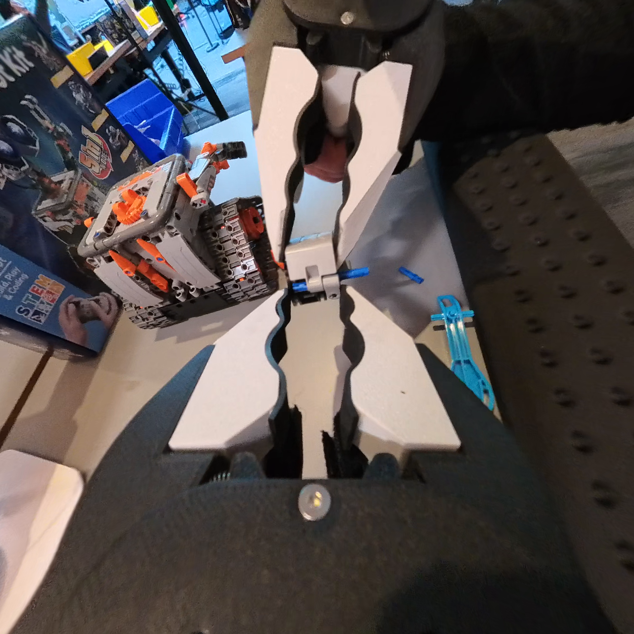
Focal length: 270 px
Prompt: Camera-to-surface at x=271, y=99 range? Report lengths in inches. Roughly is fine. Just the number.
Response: 5

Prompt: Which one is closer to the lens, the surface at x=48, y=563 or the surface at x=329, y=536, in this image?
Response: surface at x=329, y=536

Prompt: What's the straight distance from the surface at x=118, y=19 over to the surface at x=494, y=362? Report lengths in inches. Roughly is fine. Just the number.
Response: 128

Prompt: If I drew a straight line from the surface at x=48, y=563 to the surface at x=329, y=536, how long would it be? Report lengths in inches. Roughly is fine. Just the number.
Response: 12

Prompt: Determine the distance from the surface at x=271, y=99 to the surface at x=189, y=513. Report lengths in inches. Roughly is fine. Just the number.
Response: 6

